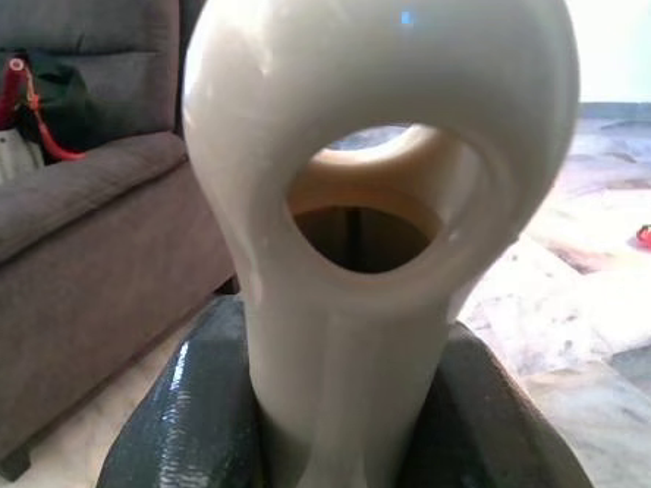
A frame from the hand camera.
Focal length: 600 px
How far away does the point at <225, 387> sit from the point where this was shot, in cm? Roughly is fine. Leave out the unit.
7

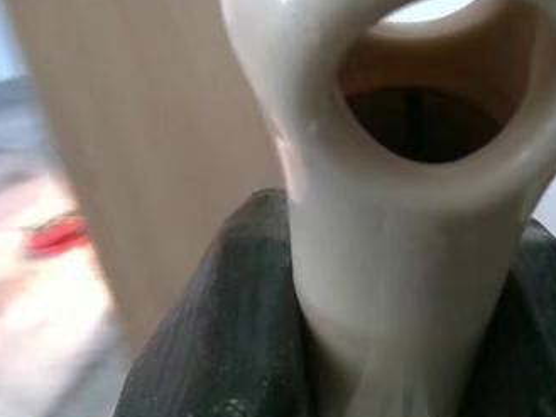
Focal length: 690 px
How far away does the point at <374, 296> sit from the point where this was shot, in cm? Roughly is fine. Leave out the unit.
6

